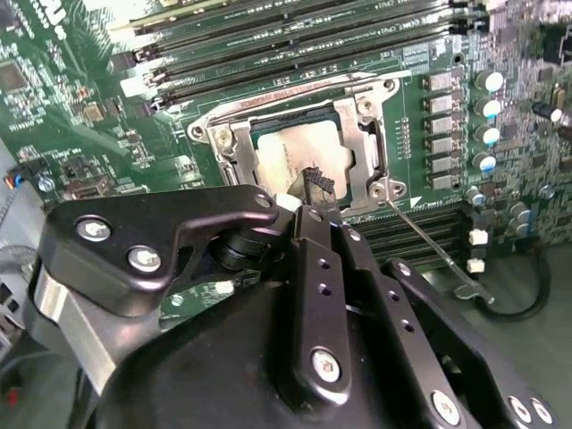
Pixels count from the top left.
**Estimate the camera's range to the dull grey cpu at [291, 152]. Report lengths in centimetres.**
Approx. 17.2 cm

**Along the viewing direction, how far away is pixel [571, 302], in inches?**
Approx. 7.2 in

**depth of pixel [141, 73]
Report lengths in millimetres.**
Approx. 148 mm

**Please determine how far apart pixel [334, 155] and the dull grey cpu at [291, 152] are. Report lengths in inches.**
Approx. 0.8 in

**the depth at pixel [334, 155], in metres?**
Approx. 0.173 m

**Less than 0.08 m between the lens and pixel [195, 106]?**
No

